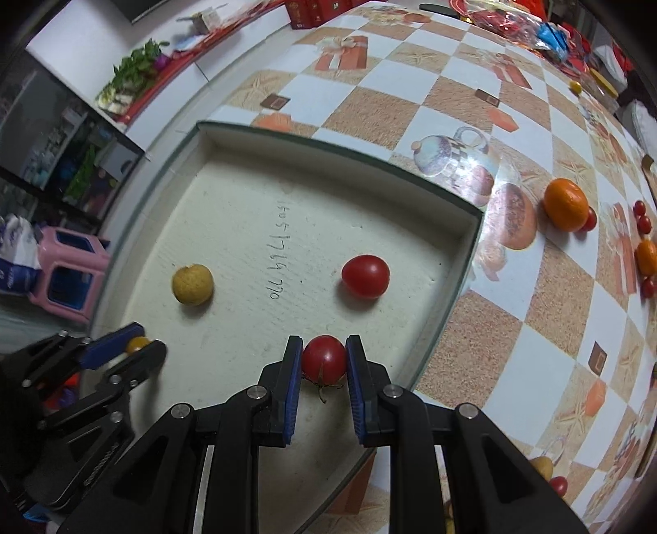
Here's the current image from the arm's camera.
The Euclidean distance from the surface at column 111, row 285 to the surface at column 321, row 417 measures 18 cm.
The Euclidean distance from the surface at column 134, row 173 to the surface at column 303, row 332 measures 147 cm.
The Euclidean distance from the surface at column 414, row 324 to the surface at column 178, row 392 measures 16 cm.
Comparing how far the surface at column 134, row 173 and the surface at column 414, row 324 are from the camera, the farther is the surface at column 134, row 173.
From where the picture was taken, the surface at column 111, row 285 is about 15 cm away.
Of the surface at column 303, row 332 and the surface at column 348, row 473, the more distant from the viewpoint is the surface at column 303, row 332.
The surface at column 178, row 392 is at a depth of 14 cm.
